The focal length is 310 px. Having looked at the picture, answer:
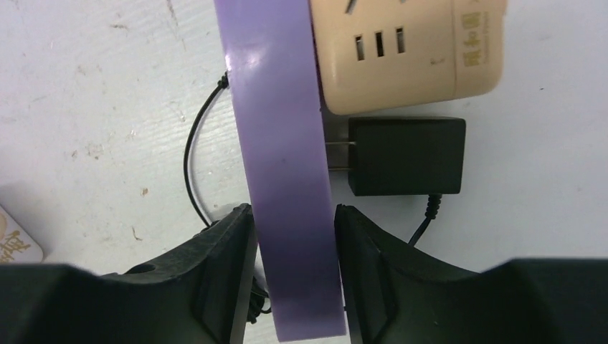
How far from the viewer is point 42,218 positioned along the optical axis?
0.620 feet

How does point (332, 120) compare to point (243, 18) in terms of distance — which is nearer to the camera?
point (243, 18)

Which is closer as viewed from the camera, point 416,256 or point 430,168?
point 416,256

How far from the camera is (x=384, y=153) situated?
14.2 centimetres

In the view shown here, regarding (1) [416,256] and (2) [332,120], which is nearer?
(1) [416,256]

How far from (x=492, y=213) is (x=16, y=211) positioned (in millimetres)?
279

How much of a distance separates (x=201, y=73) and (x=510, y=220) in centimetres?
18.3

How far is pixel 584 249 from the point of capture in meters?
0.168

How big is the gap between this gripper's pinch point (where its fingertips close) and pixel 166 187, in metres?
0.081

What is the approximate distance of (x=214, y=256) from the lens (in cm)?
8.2

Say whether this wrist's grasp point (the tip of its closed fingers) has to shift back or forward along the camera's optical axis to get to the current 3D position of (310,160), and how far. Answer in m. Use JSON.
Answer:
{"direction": "back", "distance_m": 0.033}

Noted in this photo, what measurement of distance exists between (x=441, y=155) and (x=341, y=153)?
48 mm

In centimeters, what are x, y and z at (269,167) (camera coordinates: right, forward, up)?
(-1.2, 11.7, 0.2)

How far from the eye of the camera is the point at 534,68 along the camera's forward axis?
0.494 feet

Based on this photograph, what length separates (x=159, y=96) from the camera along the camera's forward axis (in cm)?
16.8

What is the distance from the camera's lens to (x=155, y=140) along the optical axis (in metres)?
0.173

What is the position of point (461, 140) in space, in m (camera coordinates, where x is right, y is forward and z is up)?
(0.072, 0.140, 0.014)

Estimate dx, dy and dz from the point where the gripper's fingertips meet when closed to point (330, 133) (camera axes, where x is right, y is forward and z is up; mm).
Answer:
(18, 14, 38)

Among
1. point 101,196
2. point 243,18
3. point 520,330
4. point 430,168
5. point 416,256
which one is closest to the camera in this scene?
point 520,330

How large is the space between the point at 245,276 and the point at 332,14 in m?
0.098

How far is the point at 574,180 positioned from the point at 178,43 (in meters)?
0.219

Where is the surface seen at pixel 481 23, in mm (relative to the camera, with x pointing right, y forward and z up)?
(54, 93, 45)

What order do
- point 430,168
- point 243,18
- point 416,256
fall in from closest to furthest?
point 416,256, point 243,18, point 430,168

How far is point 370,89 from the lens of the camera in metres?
0.105

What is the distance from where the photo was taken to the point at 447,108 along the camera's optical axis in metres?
0.157

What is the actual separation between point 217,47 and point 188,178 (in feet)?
0.238

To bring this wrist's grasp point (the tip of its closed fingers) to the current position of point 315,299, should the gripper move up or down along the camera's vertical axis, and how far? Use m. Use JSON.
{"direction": "down", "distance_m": 0.036}
